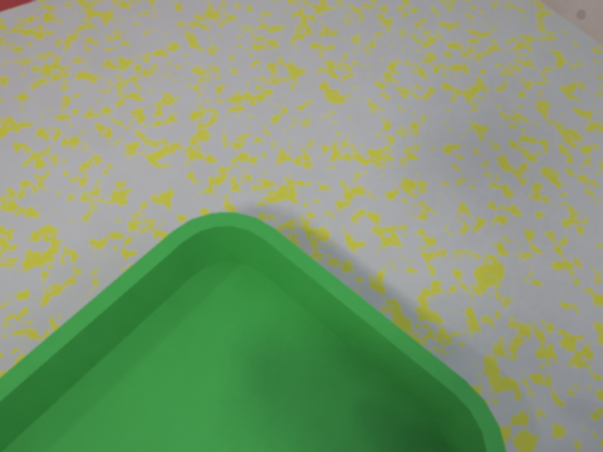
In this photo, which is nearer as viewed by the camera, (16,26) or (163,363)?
(163,363)

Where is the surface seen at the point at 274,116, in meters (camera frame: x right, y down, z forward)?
(-0.017, -0.068, 0.294)

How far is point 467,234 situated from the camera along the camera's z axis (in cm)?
26.4

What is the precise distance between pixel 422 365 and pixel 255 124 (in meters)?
0.173

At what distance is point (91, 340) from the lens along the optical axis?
0.625 feet

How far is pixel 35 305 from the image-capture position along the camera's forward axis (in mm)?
222

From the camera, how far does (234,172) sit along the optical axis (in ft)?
0.887

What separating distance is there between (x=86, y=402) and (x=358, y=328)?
121 millimetres

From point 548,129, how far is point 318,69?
153 mm

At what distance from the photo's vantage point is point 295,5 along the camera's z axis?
0.349 m

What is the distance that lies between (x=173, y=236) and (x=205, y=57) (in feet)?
0.533

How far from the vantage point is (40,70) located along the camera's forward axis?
0.970 feet

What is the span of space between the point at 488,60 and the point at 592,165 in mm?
100

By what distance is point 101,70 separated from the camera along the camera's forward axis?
0.985ft

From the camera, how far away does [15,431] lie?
18.7 cm

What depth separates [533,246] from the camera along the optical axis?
0.867ft

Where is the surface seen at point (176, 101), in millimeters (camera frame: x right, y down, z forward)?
(-78, -78, 293)

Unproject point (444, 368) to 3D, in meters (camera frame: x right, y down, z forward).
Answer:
(0.055, 0.055, 0.186)

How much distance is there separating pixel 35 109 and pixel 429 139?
0.239 meters
